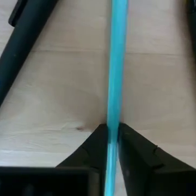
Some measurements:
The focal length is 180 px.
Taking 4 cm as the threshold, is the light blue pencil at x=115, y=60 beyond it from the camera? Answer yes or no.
Yes.

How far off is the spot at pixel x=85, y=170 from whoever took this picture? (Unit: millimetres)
36 mm.

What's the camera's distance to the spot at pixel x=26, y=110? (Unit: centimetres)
9.8 cm.

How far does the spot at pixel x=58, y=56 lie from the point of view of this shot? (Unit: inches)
3.5 in.

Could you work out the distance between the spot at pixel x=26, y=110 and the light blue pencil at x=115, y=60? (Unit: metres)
0.056 m.

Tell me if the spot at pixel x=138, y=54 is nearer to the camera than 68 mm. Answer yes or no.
No.

